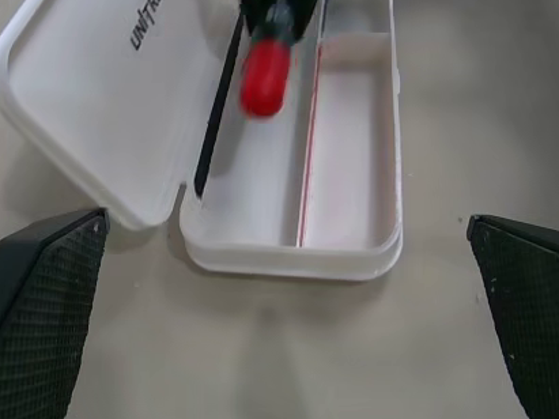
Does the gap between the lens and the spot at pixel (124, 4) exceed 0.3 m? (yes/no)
No
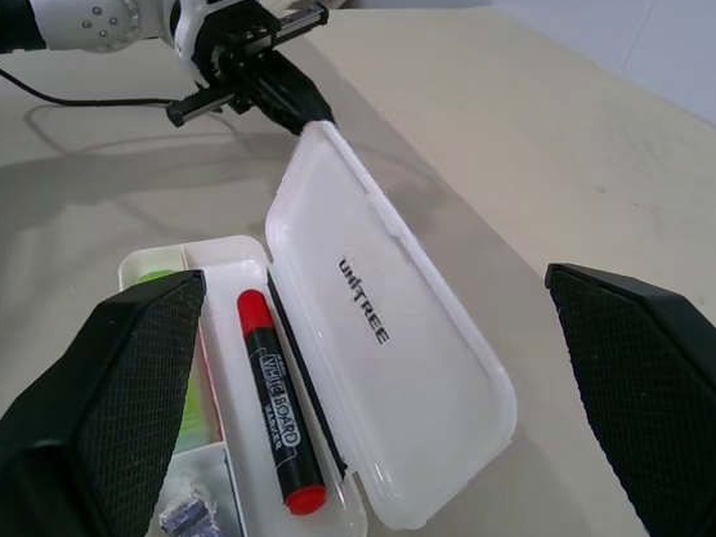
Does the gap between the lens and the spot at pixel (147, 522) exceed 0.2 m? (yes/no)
No
